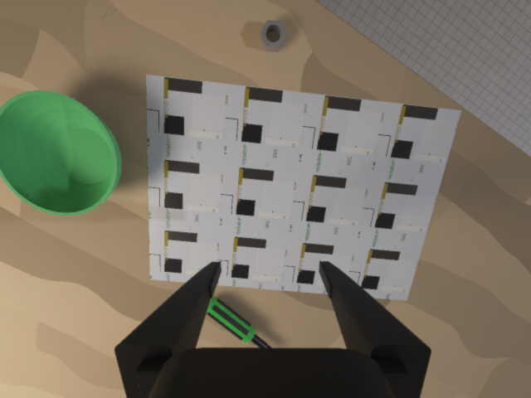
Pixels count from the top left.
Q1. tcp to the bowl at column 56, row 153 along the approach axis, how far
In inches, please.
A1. Around 2.6 in.

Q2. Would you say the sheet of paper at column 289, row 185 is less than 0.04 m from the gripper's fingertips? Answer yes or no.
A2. No.

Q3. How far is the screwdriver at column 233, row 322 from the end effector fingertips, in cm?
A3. Around 11.8 cm.

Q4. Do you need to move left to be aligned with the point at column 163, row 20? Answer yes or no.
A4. Yes.

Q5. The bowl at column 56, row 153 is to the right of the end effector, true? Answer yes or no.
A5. No.

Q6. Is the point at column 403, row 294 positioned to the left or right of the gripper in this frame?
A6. Right.

